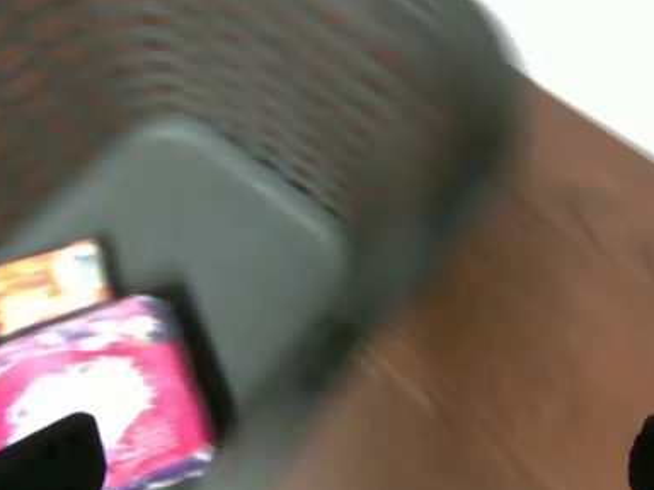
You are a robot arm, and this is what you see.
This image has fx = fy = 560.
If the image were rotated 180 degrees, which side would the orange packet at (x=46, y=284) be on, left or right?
Right.
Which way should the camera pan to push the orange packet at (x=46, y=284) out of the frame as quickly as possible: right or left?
Right.
